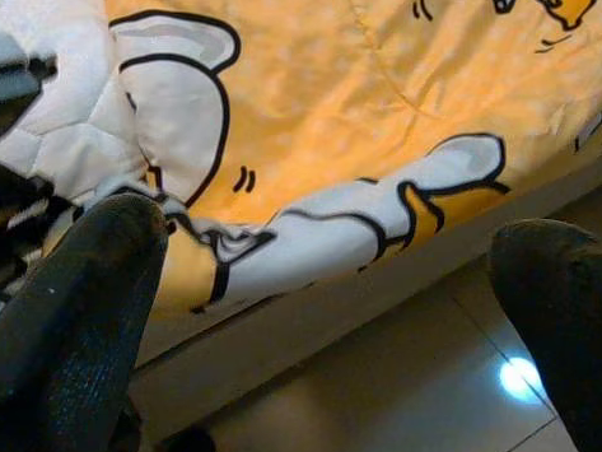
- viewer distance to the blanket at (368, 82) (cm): 41.2
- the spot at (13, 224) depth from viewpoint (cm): 22.7
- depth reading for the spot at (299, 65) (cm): 40.6
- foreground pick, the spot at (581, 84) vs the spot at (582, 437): spot at (582, 437)
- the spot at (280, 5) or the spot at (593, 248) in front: spot at (593, 248)
